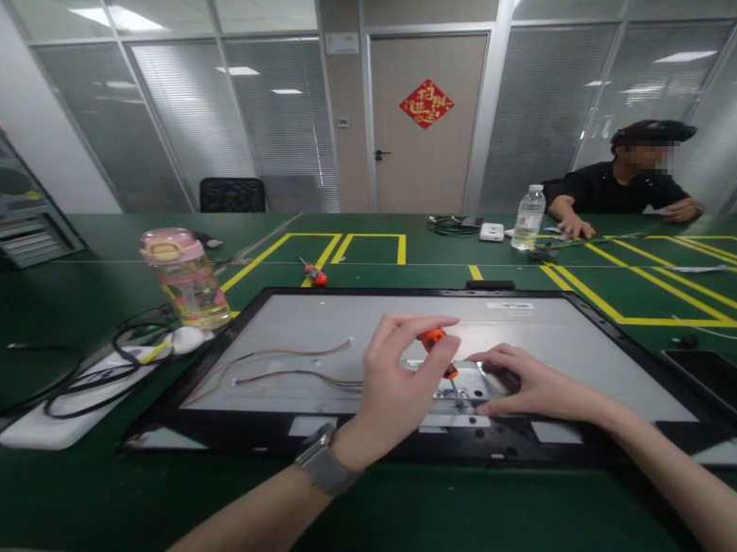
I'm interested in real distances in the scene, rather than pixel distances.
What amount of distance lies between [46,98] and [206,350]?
3893mm

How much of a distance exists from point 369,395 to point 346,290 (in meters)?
0.377

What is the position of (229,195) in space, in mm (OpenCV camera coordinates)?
(-950, -744, 2028)

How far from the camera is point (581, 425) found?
0.297 meters

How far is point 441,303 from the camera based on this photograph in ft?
1.788

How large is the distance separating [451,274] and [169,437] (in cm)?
57.3

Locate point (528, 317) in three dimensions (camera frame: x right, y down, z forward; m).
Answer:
(0.276, 0.095, 0.492)

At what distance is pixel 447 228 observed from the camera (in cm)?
100.3

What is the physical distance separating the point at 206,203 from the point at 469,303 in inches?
82.58

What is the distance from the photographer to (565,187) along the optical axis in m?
1.337

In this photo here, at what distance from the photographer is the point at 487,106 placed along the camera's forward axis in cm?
245.2

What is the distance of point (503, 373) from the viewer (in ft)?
1.240

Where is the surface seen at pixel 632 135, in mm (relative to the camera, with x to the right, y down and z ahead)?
(1111, -783, 1111)

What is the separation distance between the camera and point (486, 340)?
44.0 centimetres

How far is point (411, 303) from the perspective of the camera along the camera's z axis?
0.553m

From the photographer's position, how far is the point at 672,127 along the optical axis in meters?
1.027

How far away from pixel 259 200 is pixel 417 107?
1.962m
